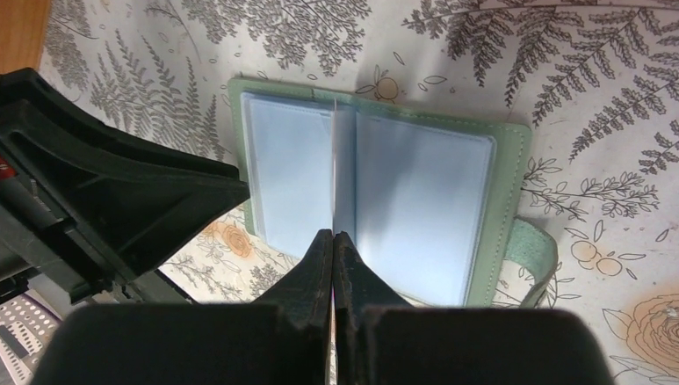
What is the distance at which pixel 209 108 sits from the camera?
23.7cm

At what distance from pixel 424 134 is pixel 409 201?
34 mm

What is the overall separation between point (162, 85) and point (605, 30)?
246mm

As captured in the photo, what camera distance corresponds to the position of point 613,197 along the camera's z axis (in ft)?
0.46

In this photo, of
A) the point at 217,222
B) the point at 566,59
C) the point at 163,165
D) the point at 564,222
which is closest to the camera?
the point at 566,59

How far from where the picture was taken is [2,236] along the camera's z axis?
0.498 ft

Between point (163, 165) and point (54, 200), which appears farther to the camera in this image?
point (163, 165)

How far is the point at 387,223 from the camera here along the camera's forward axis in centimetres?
19.3

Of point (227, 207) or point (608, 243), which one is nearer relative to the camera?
point (608, 243)

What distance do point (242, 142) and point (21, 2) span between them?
205mm

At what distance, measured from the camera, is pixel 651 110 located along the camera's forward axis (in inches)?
4.85

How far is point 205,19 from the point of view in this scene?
0.687 feet

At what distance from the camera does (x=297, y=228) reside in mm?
227

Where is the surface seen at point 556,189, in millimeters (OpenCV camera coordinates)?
(85, -1, 149)

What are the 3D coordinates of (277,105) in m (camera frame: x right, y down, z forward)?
(-0.033, -0.045, 0.198)

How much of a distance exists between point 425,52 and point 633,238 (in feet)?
0.35

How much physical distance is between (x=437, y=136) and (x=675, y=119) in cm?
7.8

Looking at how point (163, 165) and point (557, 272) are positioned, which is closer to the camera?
point (557, 272)

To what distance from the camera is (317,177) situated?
203mm

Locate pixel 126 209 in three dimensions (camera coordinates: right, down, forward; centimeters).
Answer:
(-10.9, 0.9, 19.2)

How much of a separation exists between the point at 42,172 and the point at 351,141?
0.434 feet

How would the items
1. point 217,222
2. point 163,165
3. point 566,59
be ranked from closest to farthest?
point 566,59
point 163,165
point 217,222

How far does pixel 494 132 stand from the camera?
15.1 cm
